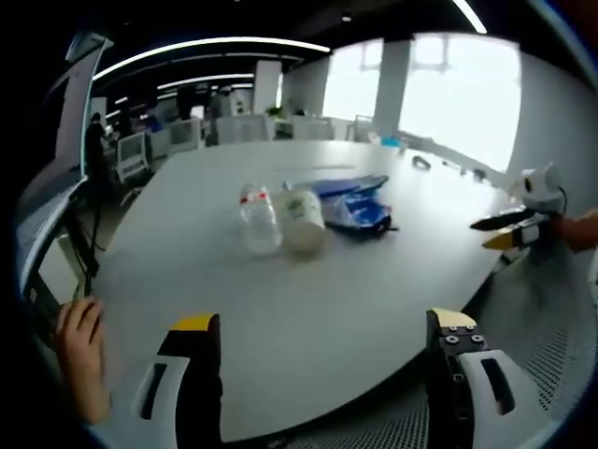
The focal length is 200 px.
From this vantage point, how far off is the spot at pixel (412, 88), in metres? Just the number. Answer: 2.102
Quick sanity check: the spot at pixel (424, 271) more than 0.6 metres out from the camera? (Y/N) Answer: N
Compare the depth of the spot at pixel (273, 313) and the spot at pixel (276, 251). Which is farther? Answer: spot at pixel (276, 251)
